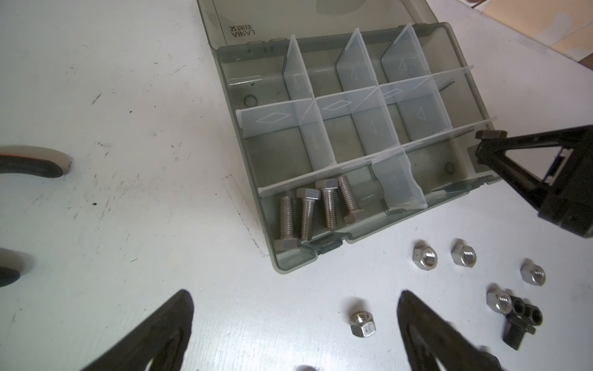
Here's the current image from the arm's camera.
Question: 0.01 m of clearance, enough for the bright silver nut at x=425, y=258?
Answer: No.

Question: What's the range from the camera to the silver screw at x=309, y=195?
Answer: The depth is 20.5 cm.

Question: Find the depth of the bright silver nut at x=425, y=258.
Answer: Estimated at 24.7 cm.

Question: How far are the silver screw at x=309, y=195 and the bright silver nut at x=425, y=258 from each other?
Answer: Somewhere around 16.4 cm.

